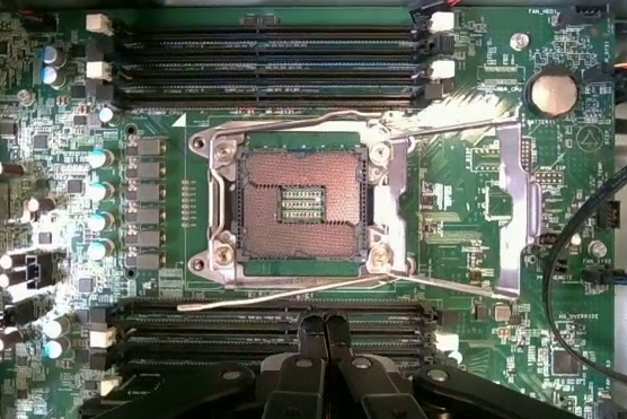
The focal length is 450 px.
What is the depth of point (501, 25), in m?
0.200
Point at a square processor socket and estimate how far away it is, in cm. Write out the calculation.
Location: (300, 197)
Endpoints: (237, 204), (365, 204)
Apparent size = 365 − 237 = 128 px
Actual size ≈ 5.8 cm
Distance = focal length × actual size / apparent size = 450 × 5.8 / 128 = 20.4 cm
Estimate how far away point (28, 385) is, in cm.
20.7
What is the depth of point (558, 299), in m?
0.200
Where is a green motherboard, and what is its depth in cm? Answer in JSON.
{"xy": [47, 127], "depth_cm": 20.7}
